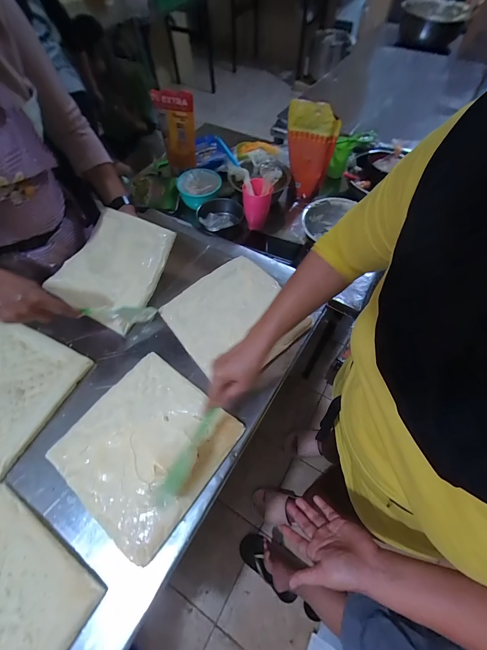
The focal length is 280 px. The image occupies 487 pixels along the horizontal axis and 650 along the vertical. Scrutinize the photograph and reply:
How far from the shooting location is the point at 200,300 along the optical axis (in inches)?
24.28

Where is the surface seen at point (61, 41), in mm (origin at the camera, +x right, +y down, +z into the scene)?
(-635, -988, 965)

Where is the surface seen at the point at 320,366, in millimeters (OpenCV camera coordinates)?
(384, 208, 1387)

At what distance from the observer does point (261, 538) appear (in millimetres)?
1043

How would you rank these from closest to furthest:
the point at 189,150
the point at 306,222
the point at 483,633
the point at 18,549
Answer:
the point at 483,633, the point at 18,549, the point at 306,222, the point at 189,150

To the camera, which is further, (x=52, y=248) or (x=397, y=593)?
(x=52, y=248)

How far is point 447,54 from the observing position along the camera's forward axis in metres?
1.557

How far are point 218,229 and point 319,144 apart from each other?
391mm

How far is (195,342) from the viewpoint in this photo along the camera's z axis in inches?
22.73

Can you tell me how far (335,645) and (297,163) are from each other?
1.541 metres

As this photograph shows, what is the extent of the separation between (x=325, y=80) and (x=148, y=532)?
176.3 cm

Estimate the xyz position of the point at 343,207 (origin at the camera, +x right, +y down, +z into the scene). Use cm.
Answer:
(29.5, -34.8, 81.9)

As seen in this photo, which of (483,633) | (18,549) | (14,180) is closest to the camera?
(483,633)

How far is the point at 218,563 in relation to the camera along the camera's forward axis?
1.019 m

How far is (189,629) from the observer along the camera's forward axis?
930 millimetres

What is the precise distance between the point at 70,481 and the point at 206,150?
108.3 centimetres

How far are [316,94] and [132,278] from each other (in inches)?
52.21

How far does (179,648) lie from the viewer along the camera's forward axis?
907 millimetres

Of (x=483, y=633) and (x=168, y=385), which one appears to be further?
(x=168, y=385)

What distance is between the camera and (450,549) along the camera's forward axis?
0.710 feet

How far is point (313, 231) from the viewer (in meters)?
0.841

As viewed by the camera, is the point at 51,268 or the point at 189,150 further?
the point at 189,150

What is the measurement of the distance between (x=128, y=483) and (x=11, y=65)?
0.735 meters
